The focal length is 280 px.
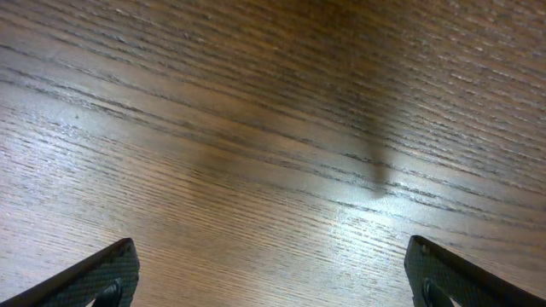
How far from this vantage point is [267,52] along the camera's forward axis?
0.08 metres

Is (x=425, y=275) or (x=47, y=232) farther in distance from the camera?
(x=47, y=232)

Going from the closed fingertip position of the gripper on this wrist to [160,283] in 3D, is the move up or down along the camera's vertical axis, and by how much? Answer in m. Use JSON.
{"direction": "down", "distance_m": 0.031}

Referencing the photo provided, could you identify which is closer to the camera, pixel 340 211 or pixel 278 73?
pixel 278 73

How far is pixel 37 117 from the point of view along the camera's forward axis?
9.4 cm

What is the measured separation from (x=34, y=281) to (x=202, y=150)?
0.13 meters

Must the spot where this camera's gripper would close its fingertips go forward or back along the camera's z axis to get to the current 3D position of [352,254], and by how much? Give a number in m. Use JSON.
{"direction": "forward", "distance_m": 0.027}

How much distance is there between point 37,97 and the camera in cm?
9.1

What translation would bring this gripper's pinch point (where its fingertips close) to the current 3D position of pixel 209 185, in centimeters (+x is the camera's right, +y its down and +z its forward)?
(-2.4, -2.2, 1.1)

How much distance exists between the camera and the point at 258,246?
0.12 m

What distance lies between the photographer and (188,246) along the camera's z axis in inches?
4.88

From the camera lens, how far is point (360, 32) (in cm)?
7.7

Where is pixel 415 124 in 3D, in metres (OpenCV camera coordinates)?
(0.046, -0.010, 0.090)

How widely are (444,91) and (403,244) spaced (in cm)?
6.7

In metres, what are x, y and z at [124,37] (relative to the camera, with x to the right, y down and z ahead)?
(-0.044, -0.034, 0.080)

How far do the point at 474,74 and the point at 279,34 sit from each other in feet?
0.19

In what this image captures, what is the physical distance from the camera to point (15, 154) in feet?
0.34

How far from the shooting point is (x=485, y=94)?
0.276 ft

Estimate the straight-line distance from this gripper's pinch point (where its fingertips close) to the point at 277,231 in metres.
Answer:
0.02

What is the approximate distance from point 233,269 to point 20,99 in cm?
10.5

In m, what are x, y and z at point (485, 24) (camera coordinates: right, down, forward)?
(0.058, -0.035, 0.075)

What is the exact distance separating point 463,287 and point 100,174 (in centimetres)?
12.2

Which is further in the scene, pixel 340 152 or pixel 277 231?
pixel 277 231

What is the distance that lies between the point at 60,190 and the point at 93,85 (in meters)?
0.05

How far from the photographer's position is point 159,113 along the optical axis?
92 millimetres
